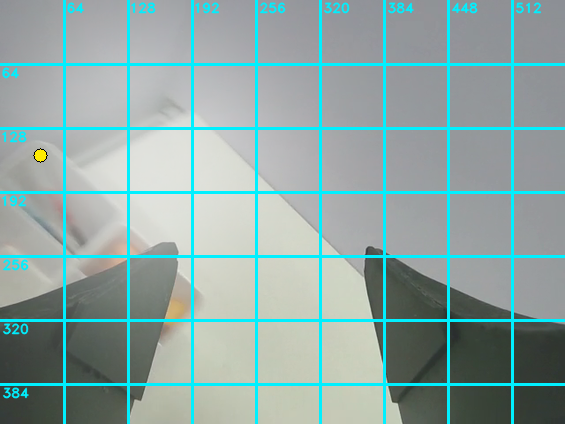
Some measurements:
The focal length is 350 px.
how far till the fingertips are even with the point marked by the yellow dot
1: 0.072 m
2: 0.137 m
2: 0.137 m
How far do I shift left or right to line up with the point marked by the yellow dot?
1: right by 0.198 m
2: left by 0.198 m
2: left by 0.198 m
